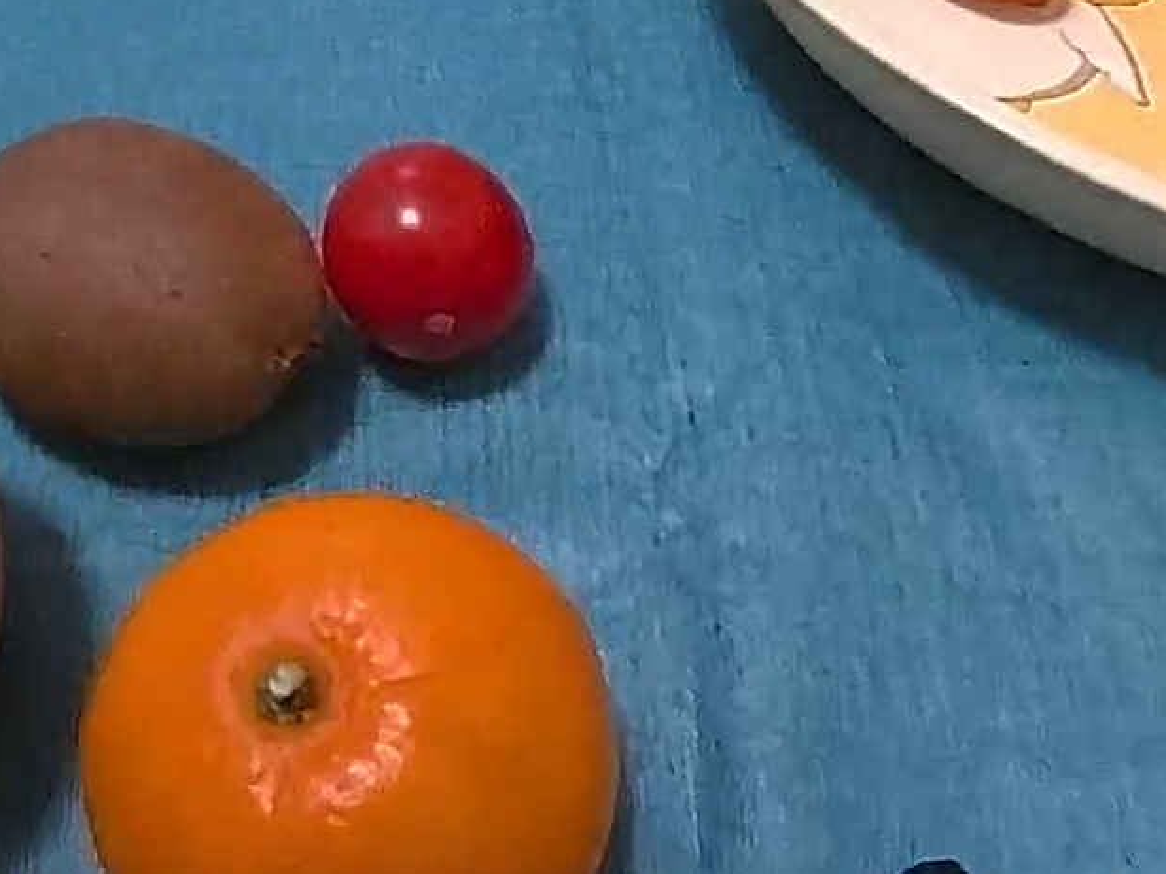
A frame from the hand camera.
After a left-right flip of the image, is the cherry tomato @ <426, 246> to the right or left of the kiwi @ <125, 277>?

Left

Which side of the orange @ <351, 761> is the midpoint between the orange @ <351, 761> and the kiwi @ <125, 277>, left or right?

Left

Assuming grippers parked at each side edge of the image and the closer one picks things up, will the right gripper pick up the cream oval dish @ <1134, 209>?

Yes

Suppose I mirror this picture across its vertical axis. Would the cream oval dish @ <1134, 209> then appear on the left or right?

Left

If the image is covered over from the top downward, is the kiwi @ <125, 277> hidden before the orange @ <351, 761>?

Yes

